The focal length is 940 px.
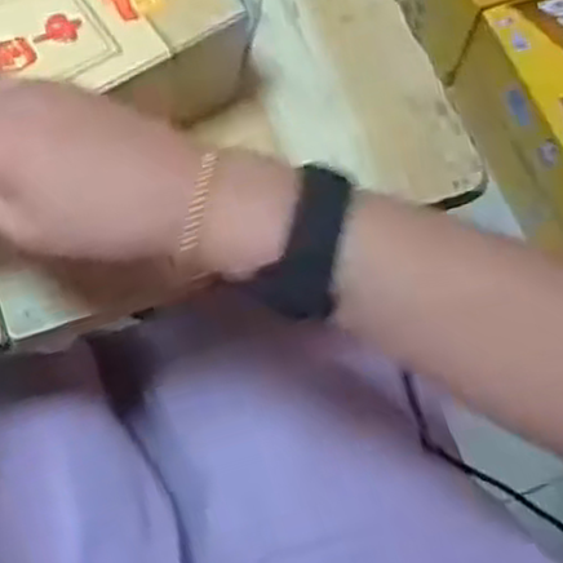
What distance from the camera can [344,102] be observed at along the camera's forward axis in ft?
1.894

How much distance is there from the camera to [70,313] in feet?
1.663

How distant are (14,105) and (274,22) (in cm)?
25.0

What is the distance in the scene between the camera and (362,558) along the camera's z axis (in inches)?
22.78

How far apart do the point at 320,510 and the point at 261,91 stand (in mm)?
260

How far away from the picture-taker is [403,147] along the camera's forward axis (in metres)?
0.570

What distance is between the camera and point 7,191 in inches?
15.28

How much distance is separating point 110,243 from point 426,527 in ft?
0.939

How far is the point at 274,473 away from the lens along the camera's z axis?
1.970 ft

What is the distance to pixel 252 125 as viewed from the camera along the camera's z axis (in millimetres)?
565

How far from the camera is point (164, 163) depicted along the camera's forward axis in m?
0.405

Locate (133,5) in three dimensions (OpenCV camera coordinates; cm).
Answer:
(-7.7, -14.4, 47.6)

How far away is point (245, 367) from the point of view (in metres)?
0.618

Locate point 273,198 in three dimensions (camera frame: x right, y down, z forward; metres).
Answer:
(-0.004, -0.036, 0.403)

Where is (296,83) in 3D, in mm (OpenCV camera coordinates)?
(9, -124, 579)
